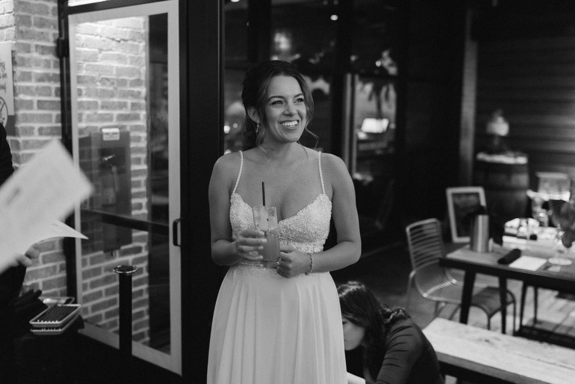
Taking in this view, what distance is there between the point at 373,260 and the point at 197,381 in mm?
3567

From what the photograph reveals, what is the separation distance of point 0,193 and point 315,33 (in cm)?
486

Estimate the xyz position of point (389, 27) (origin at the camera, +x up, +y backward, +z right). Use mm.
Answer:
(1899, -6449, 1187)

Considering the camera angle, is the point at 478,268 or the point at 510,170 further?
the point at 510,170

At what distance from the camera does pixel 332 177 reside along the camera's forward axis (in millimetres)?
1849

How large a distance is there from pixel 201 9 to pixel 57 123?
1.19 m

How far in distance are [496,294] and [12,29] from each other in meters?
3.26

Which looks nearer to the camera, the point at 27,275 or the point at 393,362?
the point at 393,362

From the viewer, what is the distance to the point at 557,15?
22.6 feet

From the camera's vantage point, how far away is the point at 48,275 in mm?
3119

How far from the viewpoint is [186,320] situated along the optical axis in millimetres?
2670

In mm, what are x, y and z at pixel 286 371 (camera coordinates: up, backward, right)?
(-581, -1808, -5)

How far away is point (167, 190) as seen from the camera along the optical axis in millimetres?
2709

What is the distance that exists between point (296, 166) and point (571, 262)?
2.01 metres

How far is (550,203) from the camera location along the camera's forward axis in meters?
4.23

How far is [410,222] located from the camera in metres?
7.06

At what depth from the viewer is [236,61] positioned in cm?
439

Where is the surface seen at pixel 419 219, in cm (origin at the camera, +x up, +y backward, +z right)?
(-36, -727, 173)

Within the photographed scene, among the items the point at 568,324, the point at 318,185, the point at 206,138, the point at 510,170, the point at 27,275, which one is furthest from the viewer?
the point at 510,170

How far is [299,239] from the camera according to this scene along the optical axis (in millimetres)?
1818

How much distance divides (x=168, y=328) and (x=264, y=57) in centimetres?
252

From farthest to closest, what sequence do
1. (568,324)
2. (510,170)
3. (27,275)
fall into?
(510,170) > (568,324) > (27,275)
